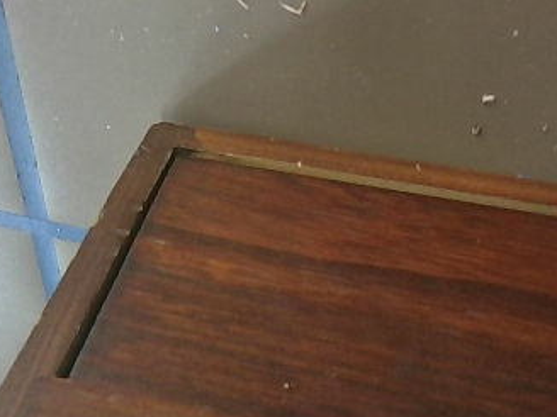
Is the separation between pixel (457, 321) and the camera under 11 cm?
Nope
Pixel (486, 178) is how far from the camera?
26.9 cm
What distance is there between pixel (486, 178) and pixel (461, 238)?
3.2 cm
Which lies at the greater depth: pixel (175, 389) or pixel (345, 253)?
Pixel (345, 253)
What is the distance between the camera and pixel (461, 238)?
24.8 cm
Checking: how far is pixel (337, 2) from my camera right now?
24.1 cm
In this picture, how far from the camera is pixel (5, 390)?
20.2 cm
